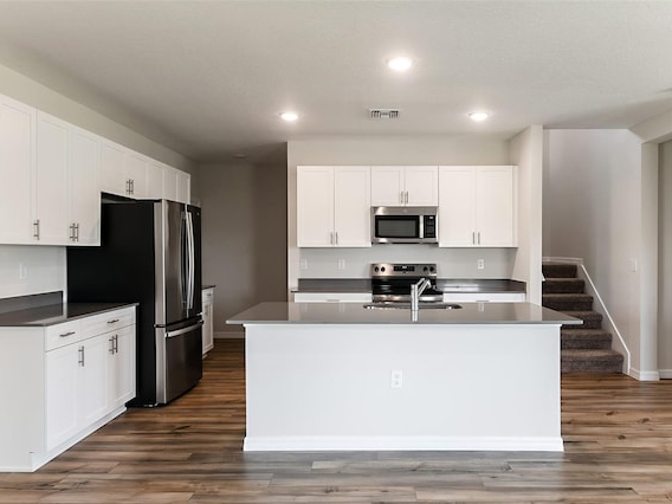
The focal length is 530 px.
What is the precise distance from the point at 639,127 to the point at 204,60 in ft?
14.1

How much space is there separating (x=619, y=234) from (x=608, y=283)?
58 centimetres

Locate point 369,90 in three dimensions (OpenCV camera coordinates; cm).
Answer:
(26, -127, 414)

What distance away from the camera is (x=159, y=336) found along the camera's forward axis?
4403 millimetres

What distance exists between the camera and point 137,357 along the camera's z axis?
4413mm

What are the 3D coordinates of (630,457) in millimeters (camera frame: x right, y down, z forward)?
(1819, 1270, 3241)

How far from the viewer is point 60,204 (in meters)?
3.78

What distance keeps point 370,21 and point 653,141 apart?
3.68 m

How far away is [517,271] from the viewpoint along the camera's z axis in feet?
19.2

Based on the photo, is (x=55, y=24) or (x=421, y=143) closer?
(x=55, y=24)

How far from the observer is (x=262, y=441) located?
340 centimetres

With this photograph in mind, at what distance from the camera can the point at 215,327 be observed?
788 centimetres

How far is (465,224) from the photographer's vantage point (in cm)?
584

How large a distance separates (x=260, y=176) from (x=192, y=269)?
3.27 m

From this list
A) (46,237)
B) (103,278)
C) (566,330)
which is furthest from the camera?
(566,330)

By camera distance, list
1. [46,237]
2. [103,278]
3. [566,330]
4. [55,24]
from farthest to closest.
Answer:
[566,330]
[103,278]
[46,237]
[55,24]

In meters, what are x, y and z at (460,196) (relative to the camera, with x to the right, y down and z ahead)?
(1.38, -0.61, 5.84)

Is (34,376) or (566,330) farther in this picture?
(566,330)

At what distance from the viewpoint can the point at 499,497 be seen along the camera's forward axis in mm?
2725

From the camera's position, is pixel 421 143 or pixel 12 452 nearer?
pixel 12 452

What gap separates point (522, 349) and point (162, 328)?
283cm

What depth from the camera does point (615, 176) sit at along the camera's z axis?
581 cm

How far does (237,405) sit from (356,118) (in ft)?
9.28
